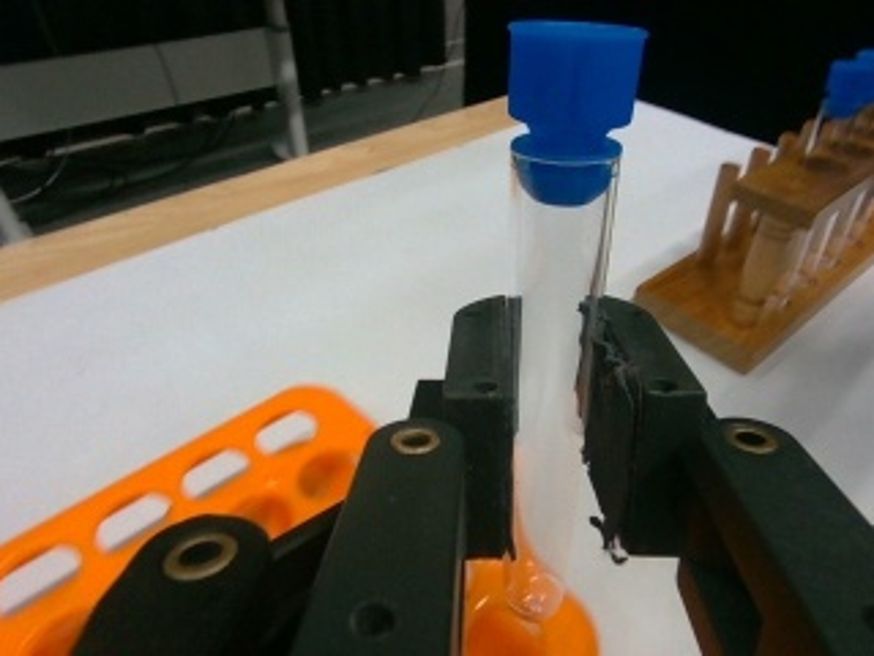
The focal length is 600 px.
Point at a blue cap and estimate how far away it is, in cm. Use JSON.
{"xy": [574, 75], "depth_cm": 5.9}
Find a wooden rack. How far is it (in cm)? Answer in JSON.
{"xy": [823, 203], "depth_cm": 23.1}
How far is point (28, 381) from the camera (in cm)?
25.3
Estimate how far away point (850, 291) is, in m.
0.336
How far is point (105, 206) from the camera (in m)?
1.577
